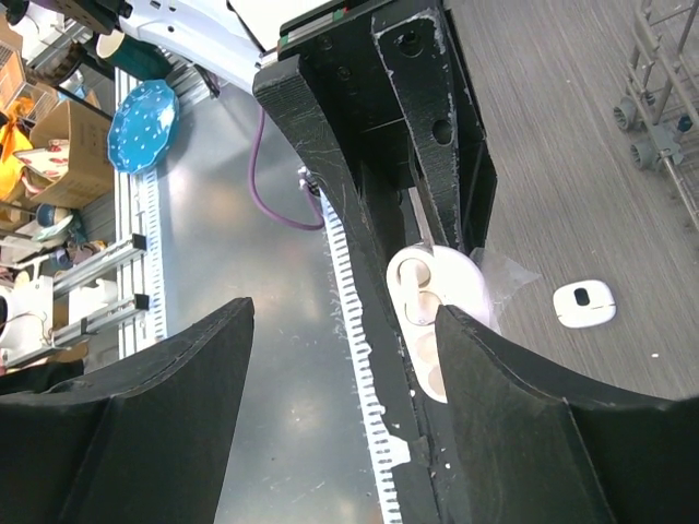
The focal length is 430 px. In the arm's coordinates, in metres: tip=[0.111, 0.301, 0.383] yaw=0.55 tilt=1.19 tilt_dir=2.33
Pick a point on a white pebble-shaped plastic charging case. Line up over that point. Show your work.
White pebble-shaped plastic charging case: pixel (445, 277)
Going straight down, the gripper lands at: (500, 356)
Gap right in the image: about 0.031 m (measured parallel to the ground, though from here the point appears left of the landing spot)
Gap up in the image: about 0.014 m
Image right, in the arm's axes = (cos(yaw), sin(yaw)) = (cos(0.55), sin(0.55)) = (0.853, 0.523)
Image up, in the arm's axes = (-sin(yaw), cos(yaw)) = (-0.523, 0.853)
Move = gap right * image right + gap up * image up = 0.031 * (0.853, 0.523) + 0.014 * (-0.523, 0.853) = (0.019, 0.028) m
Goal = tip + move = (0.111, 0.301) + (0.019, 0.028) = (0.130, 0.329) m
Distance to move = sqrt(0.019^2 + 0.028^2) = 0.034 m
Lined up before the move (within 0.02 m)? 0.034 >= 0.02, so no
